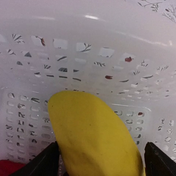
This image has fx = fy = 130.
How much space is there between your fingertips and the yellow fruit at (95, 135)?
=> 1.6 centimetres.
